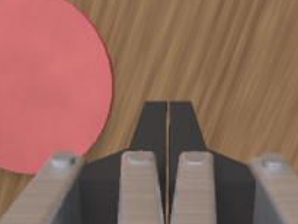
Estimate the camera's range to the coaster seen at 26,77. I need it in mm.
About 242 mm
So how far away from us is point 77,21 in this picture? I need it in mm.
About 228 mm
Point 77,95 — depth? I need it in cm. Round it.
About 24 cm
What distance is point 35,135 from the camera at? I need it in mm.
About 247 mm
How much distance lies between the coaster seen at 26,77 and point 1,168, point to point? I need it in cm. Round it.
About 5 cm
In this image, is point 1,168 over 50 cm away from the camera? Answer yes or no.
No
